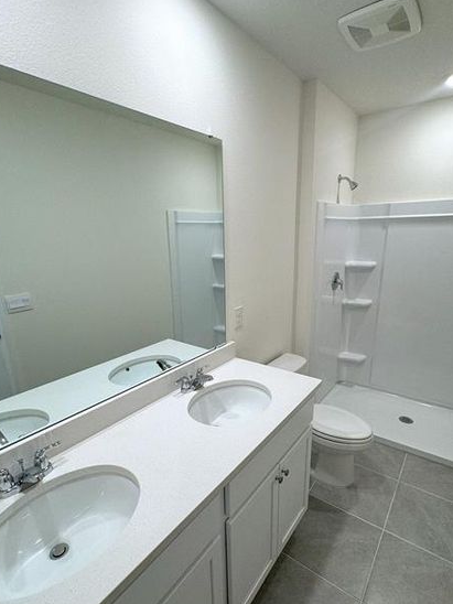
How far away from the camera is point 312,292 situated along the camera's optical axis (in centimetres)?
241

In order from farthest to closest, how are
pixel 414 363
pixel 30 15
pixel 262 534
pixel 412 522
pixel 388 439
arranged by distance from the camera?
pixel 414 363
pixel 388 439
pixel 412 522
pixel 262 534
pixel 30 15

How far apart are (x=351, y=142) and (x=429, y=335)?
1.77 meters

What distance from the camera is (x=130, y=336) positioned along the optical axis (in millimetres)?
1281

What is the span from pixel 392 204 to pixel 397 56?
1.07 meters

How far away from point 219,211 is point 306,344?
1.32 metres

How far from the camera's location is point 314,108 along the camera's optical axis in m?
2.14

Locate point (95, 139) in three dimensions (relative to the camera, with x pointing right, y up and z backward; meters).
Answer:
(-0.46, 0.56, -1.15)

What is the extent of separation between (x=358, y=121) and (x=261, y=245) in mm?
1775

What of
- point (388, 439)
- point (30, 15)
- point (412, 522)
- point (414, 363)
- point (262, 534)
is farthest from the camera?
point (414, 363)

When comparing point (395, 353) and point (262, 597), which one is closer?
point (262, 597)

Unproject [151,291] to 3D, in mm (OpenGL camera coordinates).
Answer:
(-323, 38, -1360)

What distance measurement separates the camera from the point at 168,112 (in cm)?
134

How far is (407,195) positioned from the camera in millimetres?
2757

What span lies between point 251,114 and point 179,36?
1.73 ft

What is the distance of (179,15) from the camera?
135cm

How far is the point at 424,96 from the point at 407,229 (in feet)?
3.12

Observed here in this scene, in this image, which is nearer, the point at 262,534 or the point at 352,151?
the point at 262,534

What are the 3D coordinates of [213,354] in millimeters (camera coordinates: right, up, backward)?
(-70, -284, -1637)

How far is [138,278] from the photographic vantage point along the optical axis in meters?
1.31

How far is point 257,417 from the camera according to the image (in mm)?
1196

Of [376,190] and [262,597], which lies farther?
[376,190]

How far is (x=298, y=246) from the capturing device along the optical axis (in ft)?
7.77
